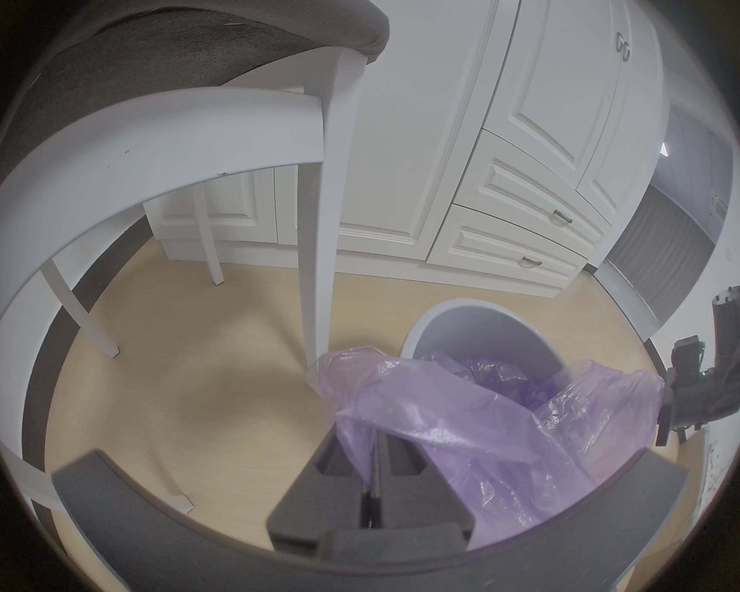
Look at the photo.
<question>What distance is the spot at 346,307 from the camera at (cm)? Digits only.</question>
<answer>49.1</answer>
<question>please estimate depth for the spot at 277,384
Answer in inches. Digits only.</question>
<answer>12.8</answer>
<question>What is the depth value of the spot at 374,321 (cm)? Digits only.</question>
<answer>47.9</answer>
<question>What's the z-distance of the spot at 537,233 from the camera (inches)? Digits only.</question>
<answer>19.6</answer>
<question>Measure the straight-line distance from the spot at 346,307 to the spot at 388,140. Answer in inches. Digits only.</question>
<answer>15.0</answer>
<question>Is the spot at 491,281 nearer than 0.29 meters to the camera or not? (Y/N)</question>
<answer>N</answer>
